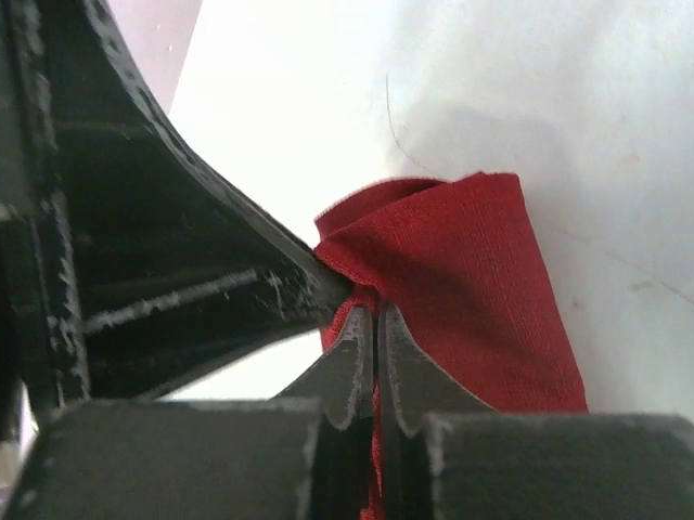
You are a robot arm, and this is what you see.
The depth of point <377, 312> exceeds that of point <138, 158> by 29 millimeters.
The photo places point <27, 137> at a depth of 83 millimeters.
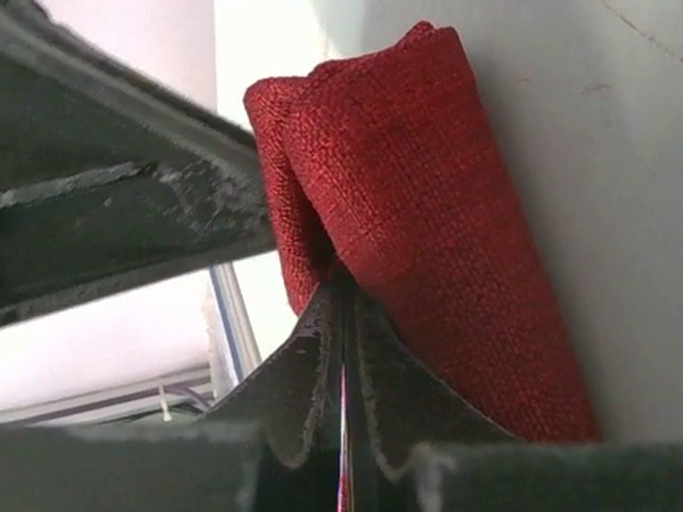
The depth of point <93, 63> exceeds that of point <546, 152> by 43 millimeters.
The photo places point <246, 313> at a depth of 429 millimeters.
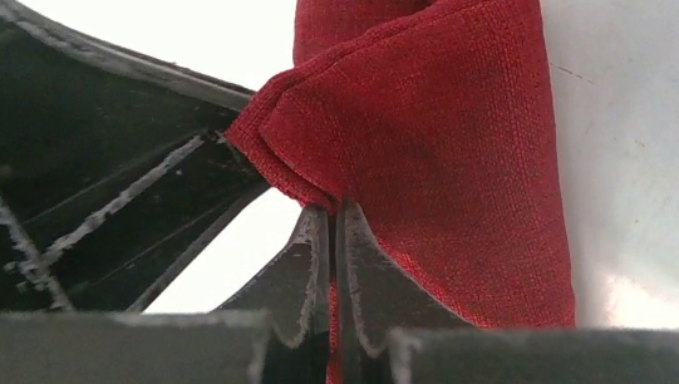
The depth of point <183, 230> exceeds that of point <358, 306> by 51 millimeters.
The photo places point <84, 294> at a depth of 116 millimeters.
